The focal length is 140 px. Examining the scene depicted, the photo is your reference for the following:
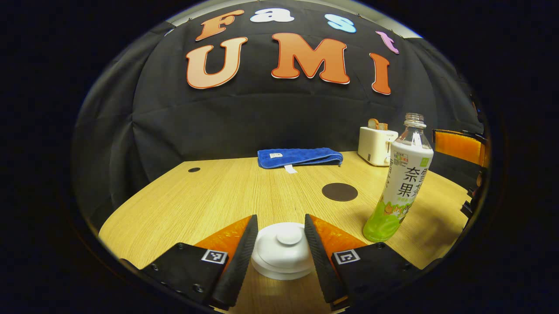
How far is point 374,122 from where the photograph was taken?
47.0 cm

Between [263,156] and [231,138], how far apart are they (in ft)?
0.603

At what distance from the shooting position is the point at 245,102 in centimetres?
55.0

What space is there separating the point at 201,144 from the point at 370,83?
891 millimetres

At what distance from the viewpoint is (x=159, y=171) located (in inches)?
22.37

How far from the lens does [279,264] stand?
9.6 cm

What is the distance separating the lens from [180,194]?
332mm

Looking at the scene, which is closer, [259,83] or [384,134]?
[384,134]

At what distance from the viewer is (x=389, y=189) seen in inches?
5.23

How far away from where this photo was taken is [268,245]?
11.5 centimetres

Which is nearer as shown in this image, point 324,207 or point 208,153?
point 324,207

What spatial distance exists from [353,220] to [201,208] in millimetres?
340

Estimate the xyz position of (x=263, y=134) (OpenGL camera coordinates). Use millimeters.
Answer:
(-69, 131, -622)

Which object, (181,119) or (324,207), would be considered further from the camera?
(181,119)

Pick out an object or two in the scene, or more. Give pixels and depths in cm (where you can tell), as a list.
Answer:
- dark round coaster (339, 192): 34.0 cm
- table (209, 196): 34.2 cm
- uncapped water bottle (399, 187)
- white teacup lid (283, 248): 11.0 cm
- folded blue towel (299, 157): 58.6 cm

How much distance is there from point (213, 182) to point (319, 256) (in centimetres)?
44.1

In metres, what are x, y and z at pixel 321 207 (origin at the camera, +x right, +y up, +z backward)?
(0.095, -0.124, -0.288)

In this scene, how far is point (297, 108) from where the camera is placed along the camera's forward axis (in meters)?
0.568
